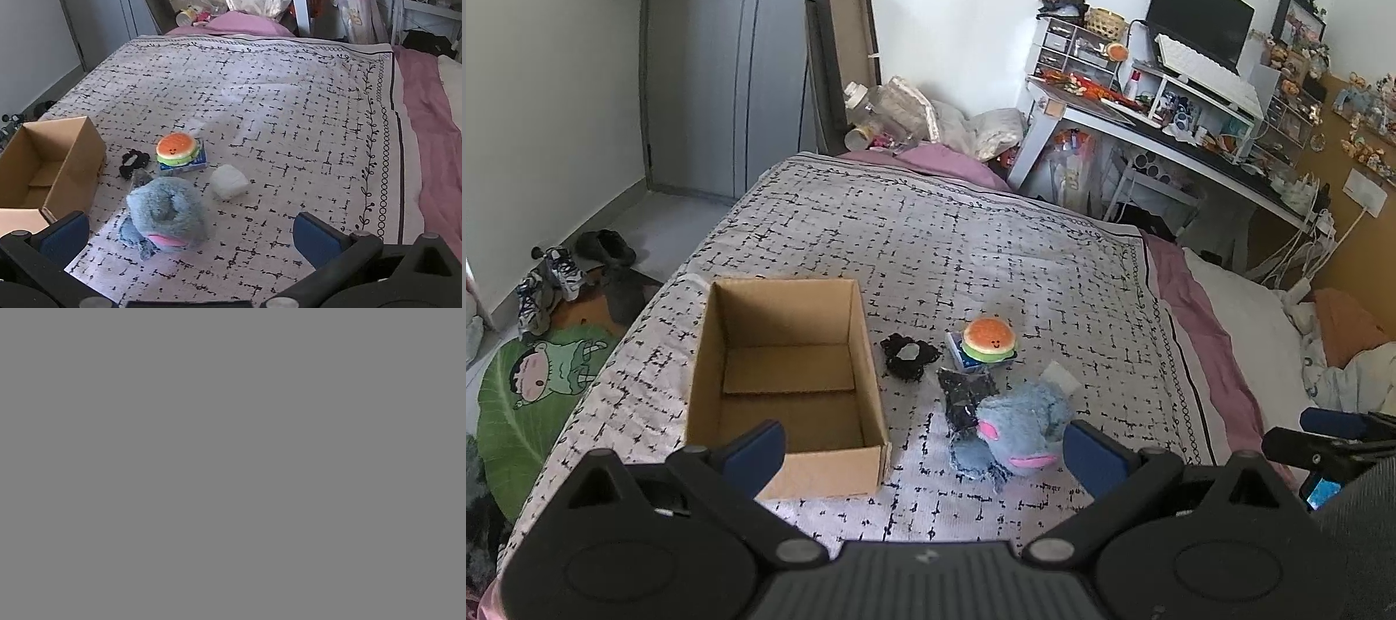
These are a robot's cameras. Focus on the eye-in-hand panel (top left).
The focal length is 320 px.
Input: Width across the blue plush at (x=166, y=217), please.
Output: about 89 mm
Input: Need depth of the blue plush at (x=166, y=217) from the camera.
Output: about 358 mm
